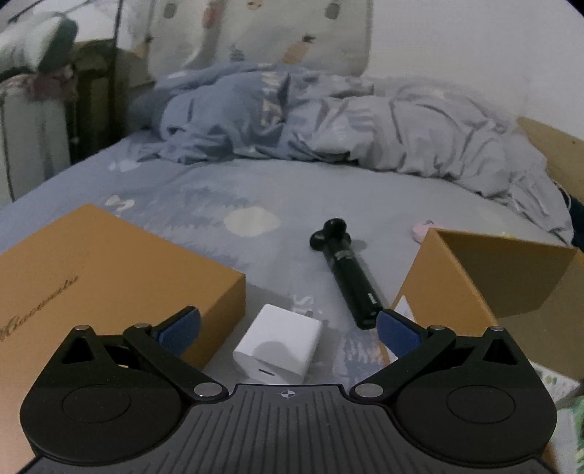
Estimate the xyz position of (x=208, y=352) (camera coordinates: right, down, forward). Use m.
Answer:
(-0.061, 0.082, 0.192)

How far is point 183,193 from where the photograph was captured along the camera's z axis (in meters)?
0.438

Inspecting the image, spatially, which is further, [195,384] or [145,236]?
[145,236]

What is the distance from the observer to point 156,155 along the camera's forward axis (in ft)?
1.991

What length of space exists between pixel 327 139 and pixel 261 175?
0.218m

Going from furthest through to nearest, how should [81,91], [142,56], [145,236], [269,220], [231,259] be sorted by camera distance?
[142,56], [81,91], [269,220], [231,259], [145,236]

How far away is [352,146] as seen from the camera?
0.618m

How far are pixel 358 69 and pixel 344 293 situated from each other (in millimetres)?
1130

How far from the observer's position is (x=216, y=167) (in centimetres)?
55.3

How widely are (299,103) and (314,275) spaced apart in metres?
0.612

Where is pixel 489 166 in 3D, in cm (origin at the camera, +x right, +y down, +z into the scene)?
(64.6, -25.4, 68.3)

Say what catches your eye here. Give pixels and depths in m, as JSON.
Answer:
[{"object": "white charger", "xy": [279, 348], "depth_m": 0.182}]

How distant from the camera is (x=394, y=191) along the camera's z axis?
565mm

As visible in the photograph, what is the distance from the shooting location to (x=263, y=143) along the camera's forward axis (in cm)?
64.7

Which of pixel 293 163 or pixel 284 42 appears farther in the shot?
pixel 284 42

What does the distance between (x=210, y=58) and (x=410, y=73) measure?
90.5 centimetres

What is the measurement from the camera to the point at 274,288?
10.92 inches

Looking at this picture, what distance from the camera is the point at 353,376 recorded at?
0.642 feet
